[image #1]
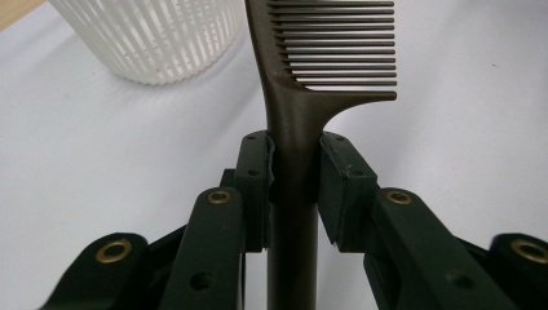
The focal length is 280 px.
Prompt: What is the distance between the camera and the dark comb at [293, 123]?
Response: 9.7 cm

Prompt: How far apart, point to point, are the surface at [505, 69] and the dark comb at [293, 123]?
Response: 21.8 cm

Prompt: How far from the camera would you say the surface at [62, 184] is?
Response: 18.0 cm

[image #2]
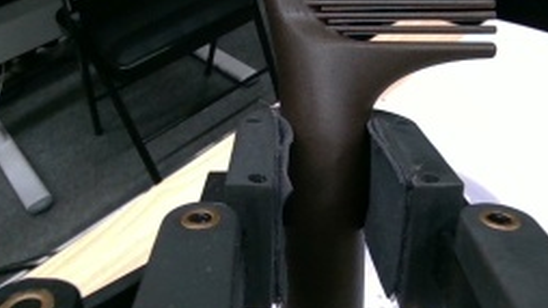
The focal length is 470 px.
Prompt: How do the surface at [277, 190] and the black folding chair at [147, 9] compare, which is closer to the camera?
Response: The surface at [277, 190]

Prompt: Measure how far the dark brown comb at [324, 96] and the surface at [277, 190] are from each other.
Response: 2.7 cm

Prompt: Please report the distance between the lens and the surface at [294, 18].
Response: 10.1 cm

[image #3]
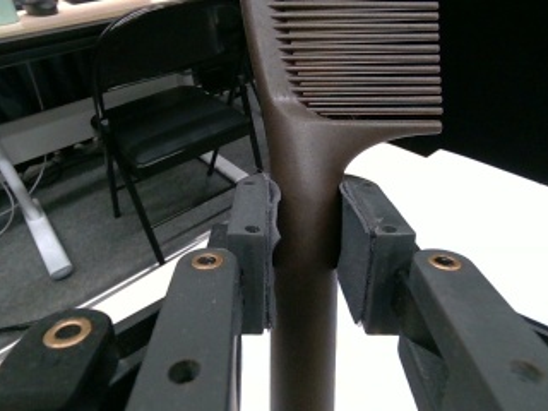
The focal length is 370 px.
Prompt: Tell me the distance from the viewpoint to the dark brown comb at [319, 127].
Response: 9.8 cm

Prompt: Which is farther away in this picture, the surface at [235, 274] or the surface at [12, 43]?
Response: The surface at [12, 43]

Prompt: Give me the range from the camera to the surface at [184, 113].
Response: 116.1 cm

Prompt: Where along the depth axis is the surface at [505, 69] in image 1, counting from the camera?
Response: 21.7 cm

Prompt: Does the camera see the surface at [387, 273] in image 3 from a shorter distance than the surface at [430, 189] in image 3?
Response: Yep

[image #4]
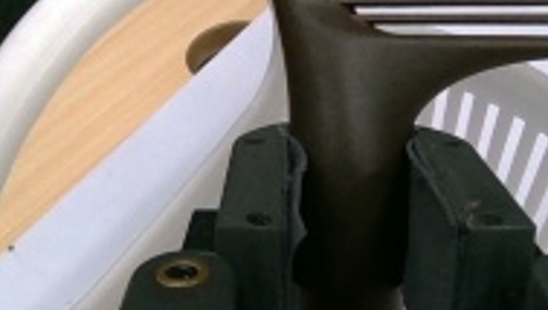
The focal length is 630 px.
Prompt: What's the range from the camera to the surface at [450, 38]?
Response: 9.9 cm

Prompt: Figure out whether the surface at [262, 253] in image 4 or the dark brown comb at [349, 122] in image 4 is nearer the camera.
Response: The surface at [262, 253] in image 4

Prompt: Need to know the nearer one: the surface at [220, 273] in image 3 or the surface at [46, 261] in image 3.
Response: The surface at [220, 273] in image 3

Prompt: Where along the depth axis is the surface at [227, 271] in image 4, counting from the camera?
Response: 7.5 cm

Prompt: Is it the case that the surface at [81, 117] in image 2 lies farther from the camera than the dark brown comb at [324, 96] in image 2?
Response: Yep

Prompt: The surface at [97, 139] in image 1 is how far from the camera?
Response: 19.5 cm

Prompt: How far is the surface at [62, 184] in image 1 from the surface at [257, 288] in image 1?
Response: 14.2 cm

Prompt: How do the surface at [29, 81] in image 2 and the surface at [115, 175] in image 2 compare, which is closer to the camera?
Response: The surface at [115, 175] in image 2

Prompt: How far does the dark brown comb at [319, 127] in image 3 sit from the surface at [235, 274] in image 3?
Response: 4.8 cm

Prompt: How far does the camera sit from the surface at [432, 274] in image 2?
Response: 8.2 cm

